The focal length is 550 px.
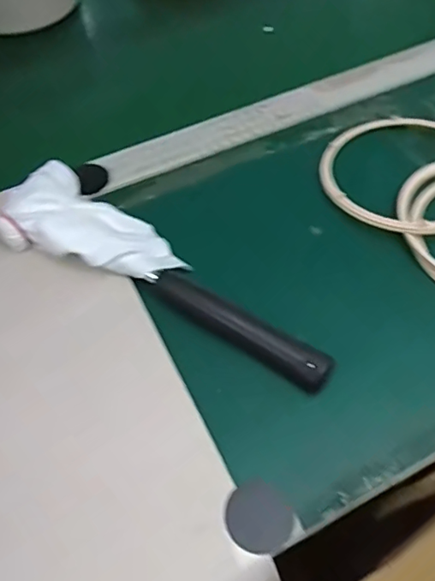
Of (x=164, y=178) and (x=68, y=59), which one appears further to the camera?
(x=68, y=59)

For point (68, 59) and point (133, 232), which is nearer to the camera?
point (133, 232)

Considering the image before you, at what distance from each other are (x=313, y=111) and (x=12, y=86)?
372 millimetres

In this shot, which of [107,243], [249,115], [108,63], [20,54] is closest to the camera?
[107,243]

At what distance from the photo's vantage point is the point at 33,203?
40.8cm

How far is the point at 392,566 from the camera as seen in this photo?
0.240 meters

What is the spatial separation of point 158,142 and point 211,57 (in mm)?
248

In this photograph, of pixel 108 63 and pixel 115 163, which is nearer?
pixel 115 163

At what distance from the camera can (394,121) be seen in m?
0.495

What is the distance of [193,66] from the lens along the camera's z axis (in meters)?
0.667

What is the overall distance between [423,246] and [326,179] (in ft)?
0.308

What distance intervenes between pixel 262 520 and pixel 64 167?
29.0 centimetres

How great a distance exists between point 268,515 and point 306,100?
0.372 meters

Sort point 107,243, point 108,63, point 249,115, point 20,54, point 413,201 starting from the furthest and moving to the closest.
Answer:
point 108,63 → point 20,54 → point 249,115 → point 413,201 → point 107,243

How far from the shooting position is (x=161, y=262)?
39.9 cm

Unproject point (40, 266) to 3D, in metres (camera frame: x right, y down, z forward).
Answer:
(-0.135, -0.019, 0.419)

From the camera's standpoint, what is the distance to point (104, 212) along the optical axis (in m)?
0.419

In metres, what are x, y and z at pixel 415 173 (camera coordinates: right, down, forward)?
(0.164, -0.097, 0.454)

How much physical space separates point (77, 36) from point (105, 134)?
14.9 centimetres

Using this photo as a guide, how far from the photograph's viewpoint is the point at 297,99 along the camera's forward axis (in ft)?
1.707

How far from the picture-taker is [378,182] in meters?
0.450

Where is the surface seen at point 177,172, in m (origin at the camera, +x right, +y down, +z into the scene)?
(-0.035, -0.103, 0.475)

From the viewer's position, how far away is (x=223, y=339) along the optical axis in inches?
16.26
